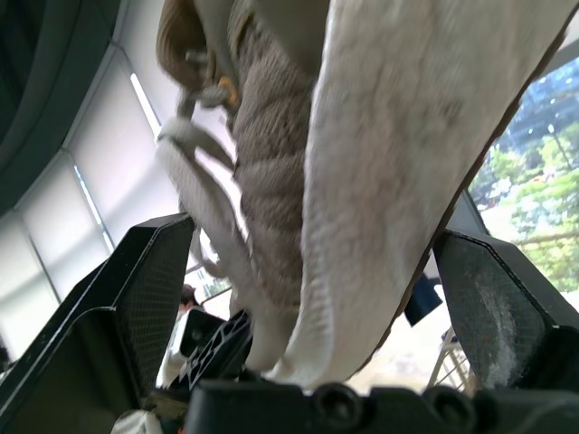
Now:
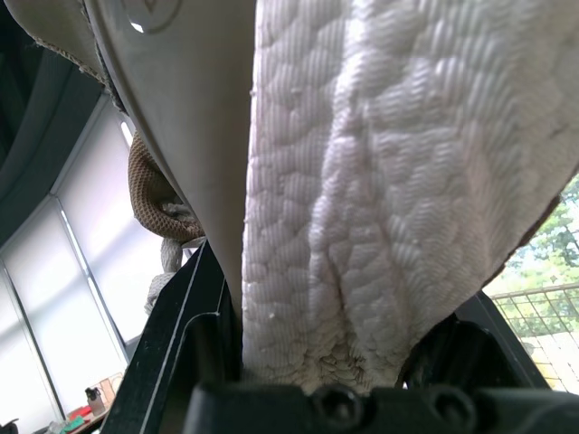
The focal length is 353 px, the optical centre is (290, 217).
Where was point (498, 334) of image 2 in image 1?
on the gripper
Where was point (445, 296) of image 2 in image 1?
moved
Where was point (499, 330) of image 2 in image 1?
on the gripper
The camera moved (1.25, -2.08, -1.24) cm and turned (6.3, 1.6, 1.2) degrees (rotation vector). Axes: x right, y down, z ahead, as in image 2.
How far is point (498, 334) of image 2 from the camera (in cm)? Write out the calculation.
Same point in image 1: it moves with the camera, so can't triangulate
Estimated depth ≈ 6.3 cm
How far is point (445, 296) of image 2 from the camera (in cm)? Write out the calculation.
Same point in image 1: it moved, so can't triangulate
Estimated depth ≈ 6.0 cm
